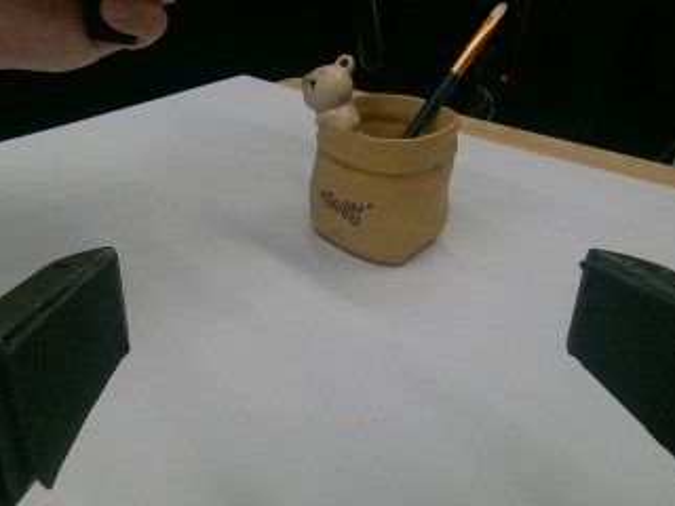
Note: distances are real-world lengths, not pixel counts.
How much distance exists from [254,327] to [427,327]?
8.6cm

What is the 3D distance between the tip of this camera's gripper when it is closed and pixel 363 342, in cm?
11.4

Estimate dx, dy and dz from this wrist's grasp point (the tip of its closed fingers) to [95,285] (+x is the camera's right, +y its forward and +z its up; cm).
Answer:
(-4.2, -3.9, 0.1)

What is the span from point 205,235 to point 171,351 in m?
0.100

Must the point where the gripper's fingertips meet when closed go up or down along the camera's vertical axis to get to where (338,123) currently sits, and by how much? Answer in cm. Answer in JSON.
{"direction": "up", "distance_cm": 7.5}

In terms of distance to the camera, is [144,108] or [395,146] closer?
[395,146]

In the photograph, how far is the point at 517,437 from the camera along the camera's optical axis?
18.0 cm

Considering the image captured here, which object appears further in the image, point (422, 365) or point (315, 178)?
point (315, 178)

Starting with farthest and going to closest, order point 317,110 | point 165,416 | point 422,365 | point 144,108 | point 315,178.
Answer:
1. point 144,108
2. point 315,178
3. point 317,110
4. point 422,365
5. point 165,416

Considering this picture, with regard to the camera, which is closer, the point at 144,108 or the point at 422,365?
the point at 422,365

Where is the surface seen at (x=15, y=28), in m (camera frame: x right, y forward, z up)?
(-0.142, 0.192, 0.099)

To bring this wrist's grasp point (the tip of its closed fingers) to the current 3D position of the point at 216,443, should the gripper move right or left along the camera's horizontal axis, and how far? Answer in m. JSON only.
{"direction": "left", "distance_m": 0.049}

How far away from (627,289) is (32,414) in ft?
0.308

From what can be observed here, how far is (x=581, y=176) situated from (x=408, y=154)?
0.206 m

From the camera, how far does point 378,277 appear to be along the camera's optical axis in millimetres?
261

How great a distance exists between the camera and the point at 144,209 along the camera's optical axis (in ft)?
1.055

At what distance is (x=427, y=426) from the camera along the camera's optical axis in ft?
0.602

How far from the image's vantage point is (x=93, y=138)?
1.412ft

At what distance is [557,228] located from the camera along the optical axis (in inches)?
11.91

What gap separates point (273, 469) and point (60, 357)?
4.84 inches

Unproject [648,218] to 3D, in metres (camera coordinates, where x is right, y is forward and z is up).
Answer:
(0.205, 0.314, 0.023)

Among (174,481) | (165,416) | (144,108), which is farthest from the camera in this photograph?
(144,108)

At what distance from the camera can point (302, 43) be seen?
4.716 ft

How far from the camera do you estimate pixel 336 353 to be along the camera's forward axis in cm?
21.5

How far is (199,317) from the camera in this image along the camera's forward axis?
0.764ft

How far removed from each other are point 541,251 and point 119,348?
10.15 inches

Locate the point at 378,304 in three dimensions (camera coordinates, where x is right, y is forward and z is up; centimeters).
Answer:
(2.1, 24.3, -2.7)
